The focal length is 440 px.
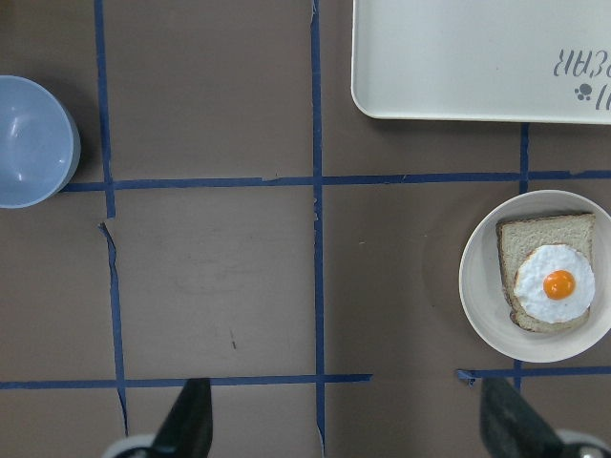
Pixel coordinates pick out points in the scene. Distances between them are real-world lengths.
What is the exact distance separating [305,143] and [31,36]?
33.0 centimetres

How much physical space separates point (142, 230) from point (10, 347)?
0.217 metres

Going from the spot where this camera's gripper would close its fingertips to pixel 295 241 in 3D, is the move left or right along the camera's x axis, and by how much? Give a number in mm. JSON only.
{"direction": "left", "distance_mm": 29}

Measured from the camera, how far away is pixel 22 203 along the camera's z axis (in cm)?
47.4

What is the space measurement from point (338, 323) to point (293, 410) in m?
0.122

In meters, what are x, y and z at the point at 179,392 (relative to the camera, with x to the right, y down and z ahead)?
(-0.158, 0.200, 0.537)

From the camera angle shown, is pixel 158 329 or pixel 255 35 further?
pixel 158 329

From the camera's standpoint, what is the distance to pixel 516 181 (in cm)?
51.8

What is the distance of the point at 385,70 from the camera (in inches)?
19.69

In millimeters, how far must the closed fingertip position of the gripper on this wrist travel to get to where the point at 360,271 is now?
368

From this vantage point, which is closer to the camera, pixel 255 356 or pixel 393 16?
pixel 393 16

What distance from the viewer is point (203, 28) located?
0.495 metres

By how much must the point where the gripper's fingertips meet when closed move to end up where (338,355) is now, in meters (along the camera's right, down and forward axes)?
(0.023, 0.096, 0.375)

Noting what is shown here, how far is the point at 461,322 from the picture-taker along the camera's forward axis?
0.534m

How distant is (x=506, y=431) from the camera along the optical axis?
0.127 meters

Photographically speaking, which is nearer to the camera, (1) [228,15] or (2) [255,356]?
(1) [228,15]

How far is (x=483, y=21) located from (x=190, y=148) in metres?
0.362

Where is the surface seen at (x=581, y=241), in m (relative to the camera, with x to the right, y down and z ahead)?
(0.312, 0.016, 0.504)

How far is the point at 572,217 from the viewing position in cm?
50.2

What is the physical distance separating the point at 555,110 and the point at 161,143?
1.491 ft

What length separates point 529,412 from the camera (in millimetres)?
121

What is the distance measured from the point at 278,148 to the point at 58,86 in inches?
10.15

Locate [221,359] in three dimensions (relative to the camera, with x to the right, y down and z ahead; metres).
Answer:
(-0.107, 0.158, 0.533)

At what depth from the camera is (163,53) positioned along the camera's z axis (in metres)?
0.497

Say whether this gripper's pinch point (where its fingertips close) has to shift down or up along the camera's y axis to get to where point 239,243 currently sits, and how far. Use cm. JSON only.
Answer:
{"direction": "up", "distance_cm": 4.0}
